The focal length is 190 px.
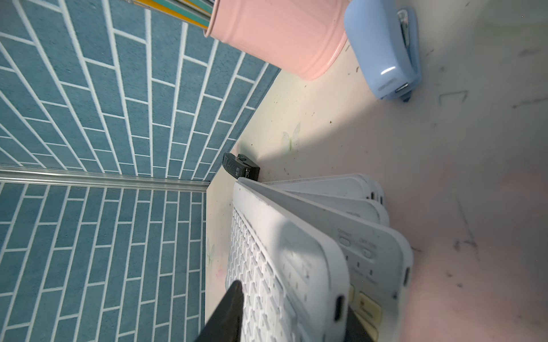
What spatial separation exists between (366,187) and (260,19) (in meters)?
0.142

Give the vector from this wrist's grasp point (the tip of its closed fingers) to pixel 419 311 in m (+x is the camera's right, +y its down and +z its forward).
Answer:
(0.084, 0.024, 0.019)

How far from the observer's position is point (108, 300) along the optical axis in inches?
20.31

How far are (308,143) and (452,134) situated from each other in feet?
0.414

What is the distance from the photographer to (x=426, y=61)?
0.123 meters

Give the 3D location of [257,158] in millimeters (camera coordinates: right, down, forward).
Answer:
(-32, -29, 333)

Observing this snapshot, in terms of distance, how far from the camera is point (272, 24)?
154mm

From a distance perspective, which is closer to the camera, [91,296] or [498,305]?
[498,305]

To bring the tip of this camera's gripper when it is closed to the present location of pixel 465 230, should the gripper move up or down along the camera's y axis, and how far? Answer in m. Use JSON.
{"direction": "up", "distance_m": 0.025}

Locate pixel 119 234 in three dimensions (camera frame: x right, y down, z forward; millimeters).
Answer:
(-471, 162, 575)

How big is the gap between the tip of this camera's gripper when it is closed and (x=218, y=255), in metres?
0.446

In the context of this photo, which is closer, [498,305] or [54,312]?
[498,305]

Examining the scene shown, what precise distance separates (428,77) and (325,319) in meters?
0.143

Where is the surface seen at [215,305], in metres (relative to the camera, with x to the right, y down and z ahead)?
(-0.154, 0.303, 0.486)

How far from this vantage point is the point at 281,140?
0.269 metres

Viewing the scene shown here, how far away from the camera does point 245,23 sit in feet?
0.492

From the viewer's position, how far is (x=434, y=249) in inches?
4.34

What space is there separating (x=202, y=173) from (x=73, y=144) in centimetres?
31.8

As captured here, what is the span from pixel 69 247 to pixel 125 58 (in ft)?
1.732

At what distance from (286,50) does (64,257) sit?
721mm

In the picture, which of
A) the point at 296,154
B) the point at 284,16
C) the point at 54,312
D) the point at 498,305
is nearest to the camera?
the point at 498,305

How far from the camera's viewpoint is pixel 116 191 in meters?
0.609

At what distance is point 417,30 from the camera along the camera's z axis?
12.7 centimetres

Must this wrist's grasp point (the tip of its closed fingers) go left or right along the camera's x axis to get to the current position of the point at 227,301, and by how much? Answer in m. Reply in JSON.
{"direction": "left", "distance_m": 0.020}

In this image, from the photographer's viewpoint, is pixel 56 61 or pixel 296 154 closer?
pixel 296 154

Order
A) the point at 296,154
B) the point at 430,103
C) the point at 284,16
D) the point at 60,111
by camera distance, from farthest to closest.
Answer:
1. the point at 60,111
2. the point at 296,154
3. the point at 284,16
4. the point at 430,103

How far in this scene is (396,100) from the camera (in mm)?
136
